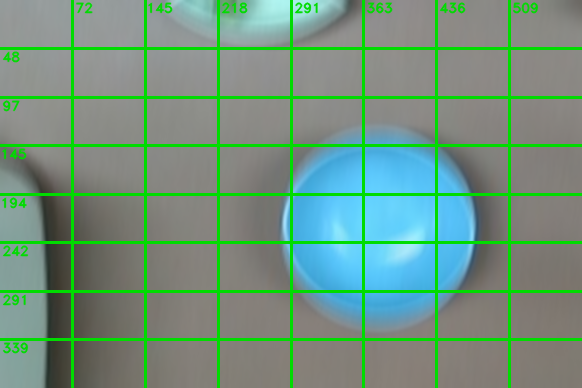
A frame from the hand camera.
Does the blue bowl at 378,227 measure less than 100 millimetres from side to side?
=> nope
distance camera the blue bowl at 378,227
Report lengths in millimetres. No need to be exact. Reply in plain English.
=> Looks like 627 millimetres.
